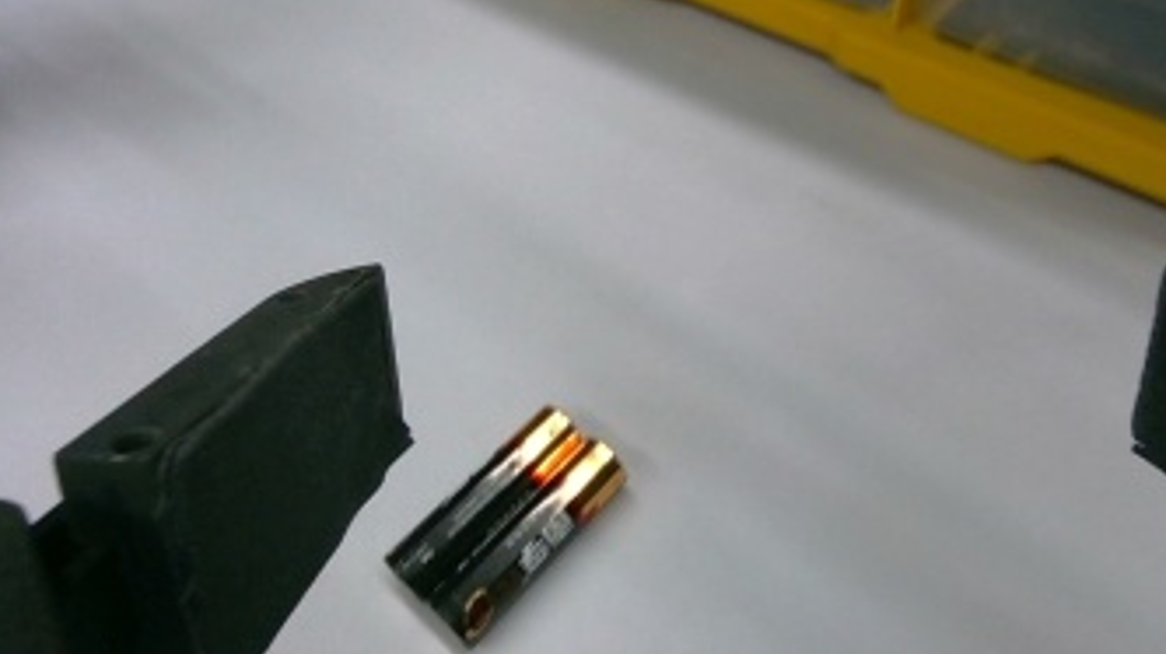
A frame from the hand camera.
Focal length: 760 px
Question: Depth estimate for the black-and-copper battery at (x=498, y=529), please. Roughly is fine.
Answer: About 0.17 m

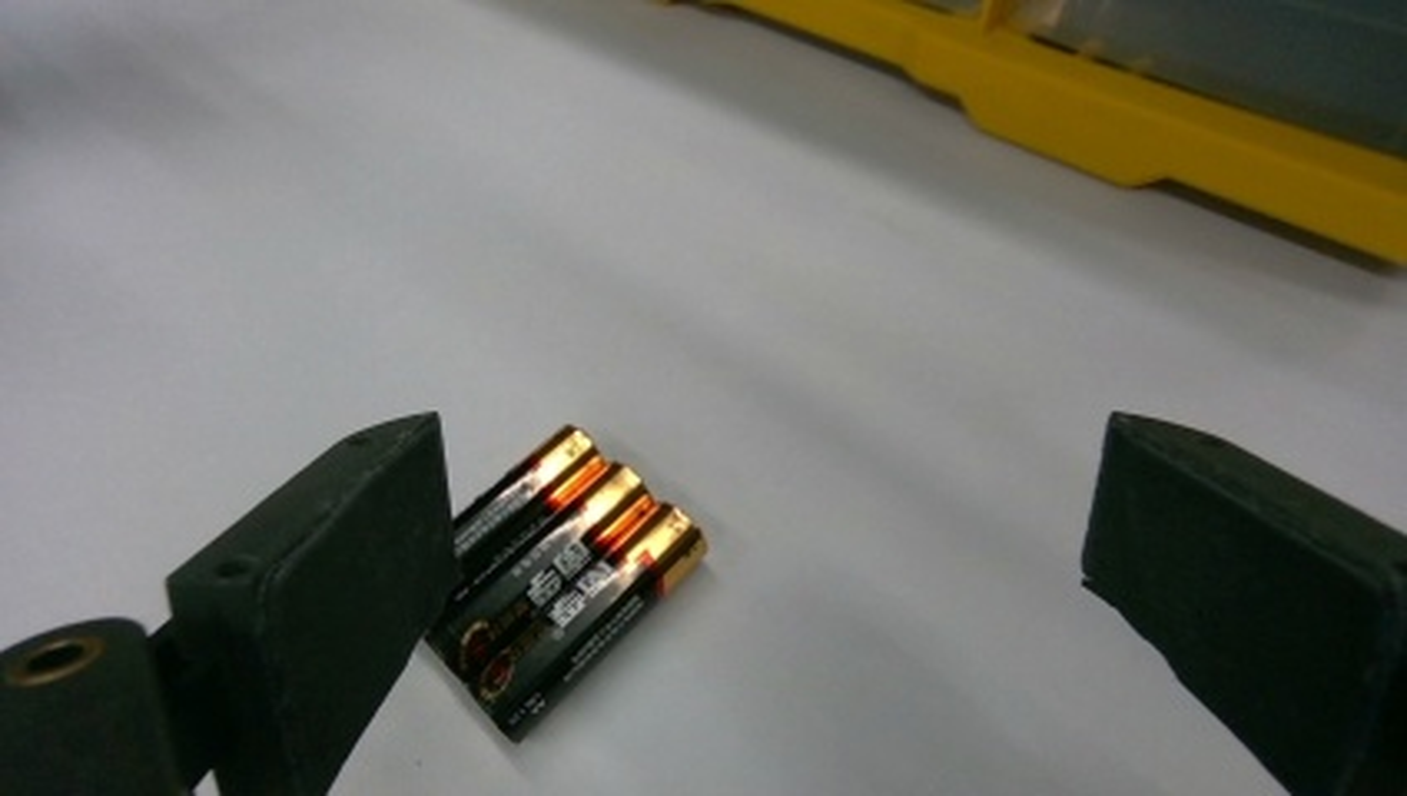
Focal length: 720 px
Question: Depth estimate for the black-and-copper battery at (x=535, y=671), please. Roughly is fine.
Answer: About 0.13 m

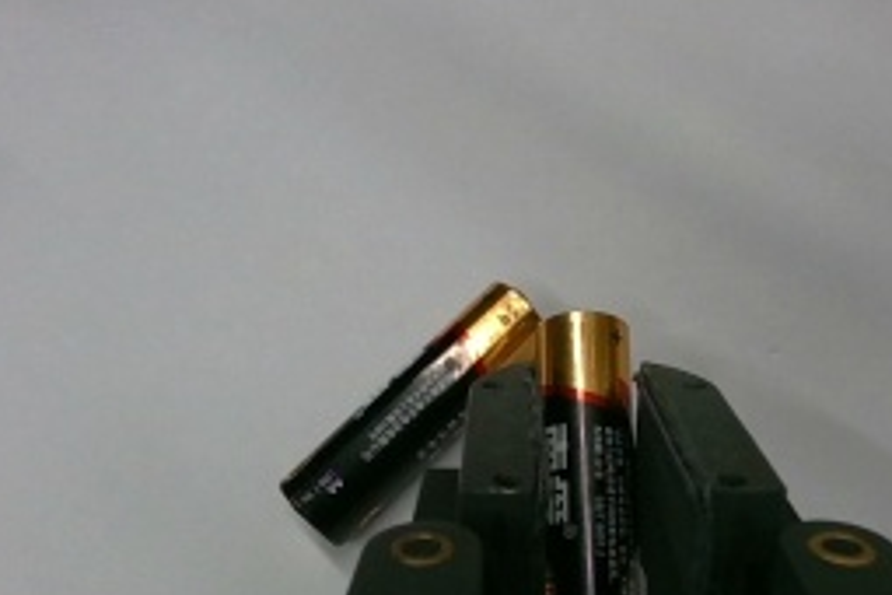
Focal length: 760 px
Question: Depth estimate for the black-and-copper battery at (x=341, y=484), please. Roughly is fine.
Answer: About 0.11 m

